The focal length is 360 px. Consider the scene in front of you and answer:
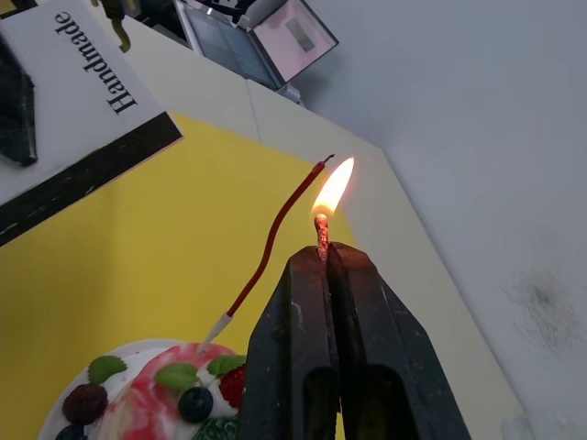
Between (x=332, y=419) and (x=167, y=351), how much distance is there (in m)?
0.13

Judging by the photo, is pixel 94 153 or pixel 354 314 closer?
pixel 354 314

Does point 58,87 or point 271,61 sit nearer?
point 58,87

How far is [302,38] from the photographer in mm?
1113

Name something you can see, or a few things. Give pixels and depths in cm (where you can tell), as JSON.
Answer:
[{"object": "burning match", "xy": [322, 234], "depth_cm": 10.5}, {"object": "red-brown candle", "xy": [271, 239]}]

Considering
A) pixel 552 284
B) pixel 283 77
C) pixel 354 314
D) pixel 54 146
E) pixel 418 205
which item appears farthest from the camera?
pixel 283 77

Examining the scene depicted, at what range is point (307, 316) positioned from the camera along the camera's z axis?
67 millimetres

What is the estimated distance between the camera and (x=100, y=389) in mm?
171

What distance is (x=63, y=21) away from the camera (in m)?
0.13

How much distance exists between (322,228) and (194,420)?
92 millimetres

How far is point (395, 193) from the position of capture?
2.450ft

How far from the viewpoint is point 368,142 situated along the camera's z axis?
84.4cm

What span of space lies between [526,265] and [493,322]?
0.11 m

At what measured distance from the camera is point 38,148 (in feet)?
0.36

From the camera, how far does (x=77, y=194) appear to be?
106mm

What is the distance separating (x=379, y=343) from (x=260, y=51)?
4.174ft

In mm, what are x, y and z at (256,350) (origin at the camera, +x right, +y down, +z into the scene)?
(-7, 24, 64)

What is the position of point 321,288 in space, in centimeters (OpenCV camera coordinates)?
(0.6, 1.5, 7.5)
